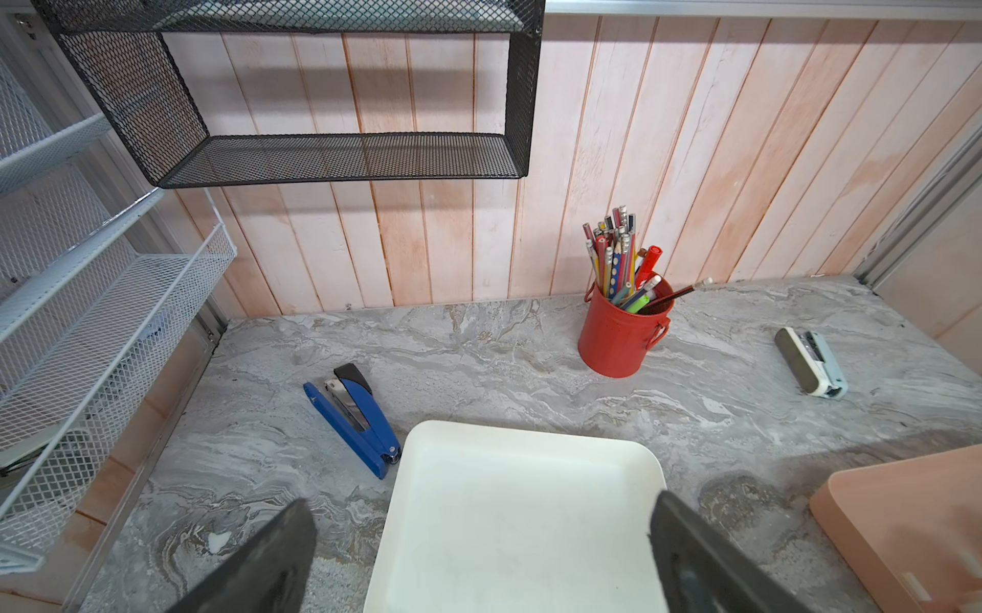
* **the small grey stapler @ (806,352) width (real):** 2.2 in
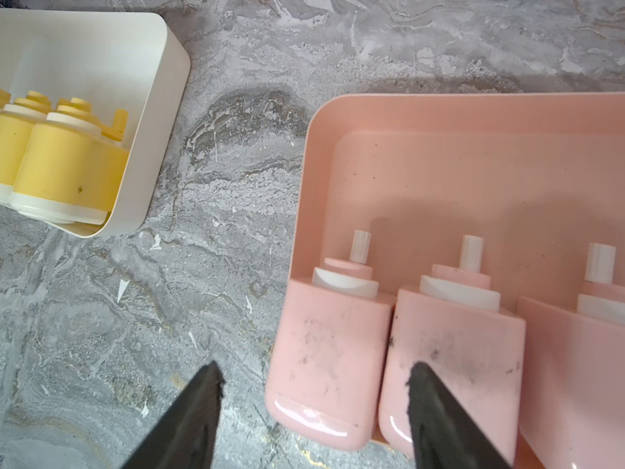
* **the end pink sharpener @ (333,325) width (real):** 2.0 in
